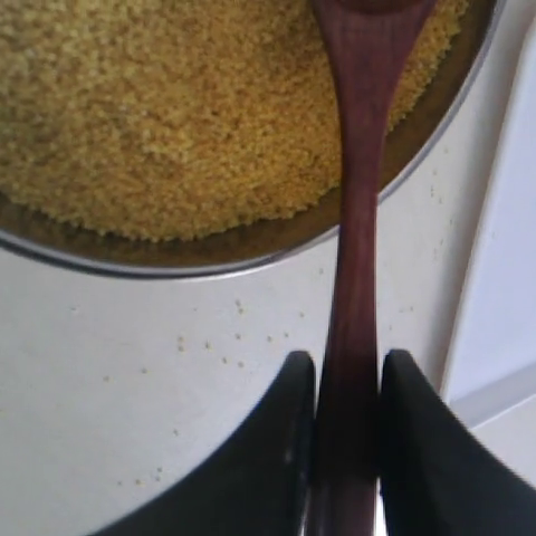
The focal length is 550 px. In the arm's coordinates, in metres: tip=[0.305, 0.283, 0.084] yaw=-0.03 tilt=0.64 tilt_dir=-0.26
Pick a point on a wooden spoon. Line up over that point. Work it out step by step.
Wooden spoon: pixel (369, 34)
Going straight down, the gripper lands at: (184, 230)
Gap right in the image ≈ 0.014 m
Gap up in the image ≈ 0.070 m
Image right, in the arm's axes = (cos(yaw), sin(yaw)) = (cos(-0.03), sin(-0.03)) = (1.000, -0.030)
Image up, in the arm's axes = (-sin(yaw), cos(yaw)) = (0.030, 1.000)
Move = gap right × image right + gap up × image up = 0.014 × (1.000, -0.030) + 0.070 × (0.030, 1.000) = (0.016, 0.070) m
New position = tip + move = (0.305, 0.283) + (0.016, 0.070) = (0.321, 0.353) m
Length of the move = √(0.016² + 0.070²) = 0.072 m
Already lined up (within 0.02 m)? 0.072 ≥ 0.02, so no
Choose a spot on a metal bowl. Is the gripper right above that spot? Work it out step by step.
Metal bowl: pixel (26, 233)
Going straight down, the gripper lands at: (184, 230)
Gap right in the image ≈ -0.049 m
Gap up in the image ≈ 0.039 m
Image right, in the arm's axes = (cos(yaw), sin(yaw)) = (cos(-0.03), sin(-0.03)) = (1.000, -0.030)
Image up, in the arm's axes = (-sin(yaw), cos(yaw)) = (0.030, 1.000)
Move = gap right × image right + gap up × image up = -0.049 × (1.000, -0.030) + 0.039 × (0.030, 1.000) = (-0.048, 0.040) m
New position = tip + move = (0.305, 0.283) + (-0.048, 0.040) = (0.257, 0.323) m
Length of the move = √((-0.048)² + 0.040²) = 0.062 m
Lined up (within 0.02 m)? 0.062 ≥ 0.02, so no
